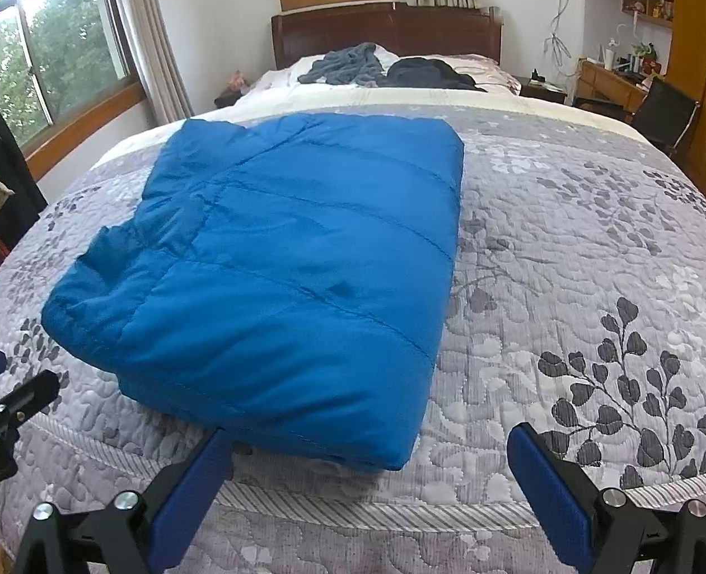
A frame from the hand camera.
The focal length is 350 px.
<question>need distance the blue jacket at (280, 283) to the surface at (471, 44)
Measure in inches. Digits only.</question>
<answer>114.0</answer>
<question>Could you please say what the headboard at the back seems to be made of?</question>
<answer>Dark brown wood</answer>
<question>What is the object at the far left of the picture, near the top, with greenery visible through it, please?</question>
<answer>It is a window.</answer>
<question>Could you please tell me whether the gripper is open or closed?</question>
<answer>The gripper is open, with its two fingers spread wide apart.</answer>
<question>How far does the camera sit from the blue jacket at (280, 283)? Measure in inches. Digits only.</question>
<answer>5.9</answer>
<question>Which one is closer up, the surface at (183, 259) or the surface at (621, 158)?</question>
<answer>surface at (183, 259)</answer>
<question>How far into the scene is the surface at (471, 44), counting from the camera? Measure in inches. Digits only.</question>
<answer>82.5</answer>
